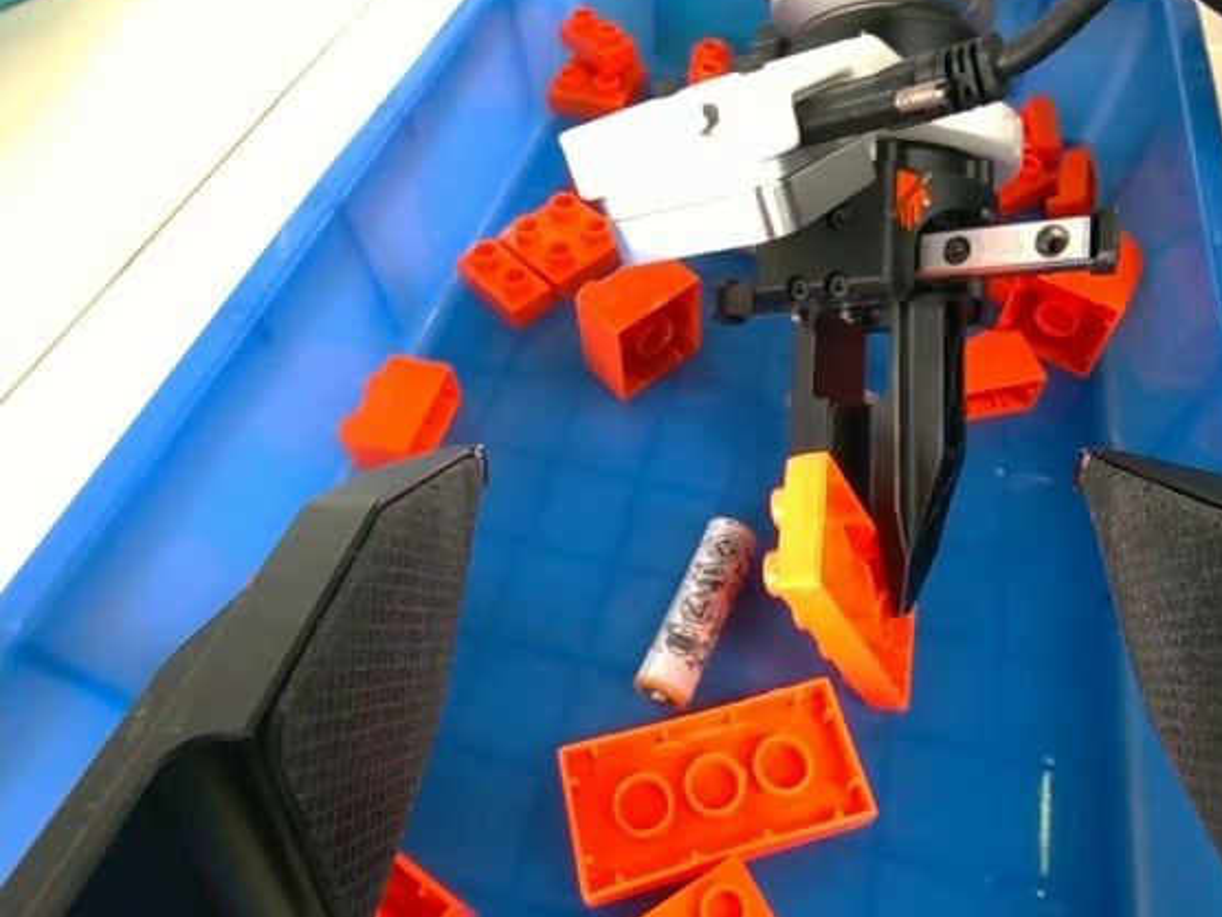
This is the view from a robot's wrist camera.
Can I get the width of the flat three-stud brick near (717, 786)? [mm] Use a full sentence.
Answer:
The flat three-stud brick near (717, 786) has a width of 27 mm.
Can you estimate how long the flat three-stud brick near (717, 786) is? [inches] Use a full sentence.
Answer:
The physical length of the flat three-stud brick near (717, 786) comes to roughly 2.2 in.
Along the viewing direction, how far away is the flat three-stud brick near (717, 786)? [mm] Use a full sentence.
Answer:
The z-distance from the camera to the flat three-stud brick near (717, 786) is 167 mm.
